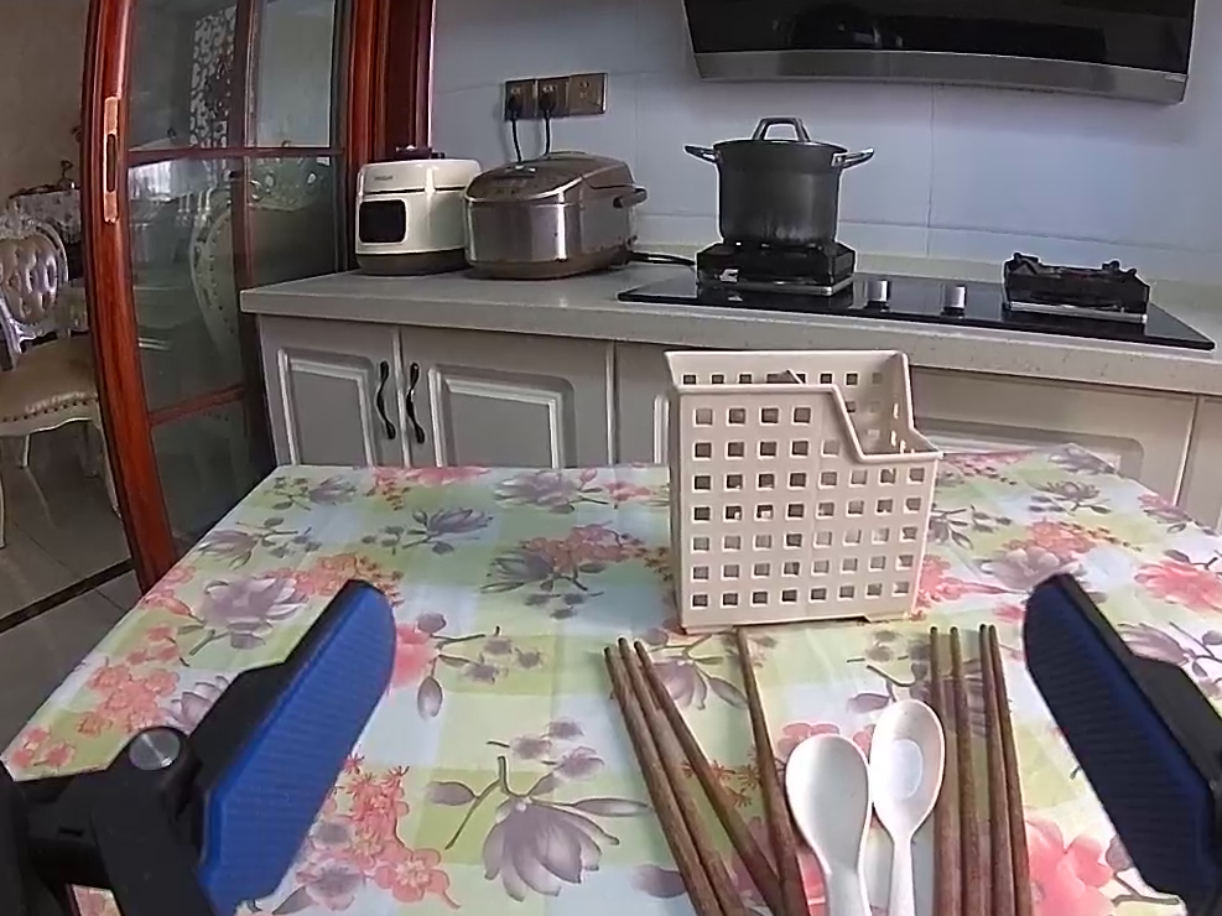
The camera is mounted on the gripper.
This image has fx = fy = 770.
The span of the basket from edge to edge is 0.15 meters.
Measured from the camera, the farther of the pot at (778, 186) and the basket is the pot.
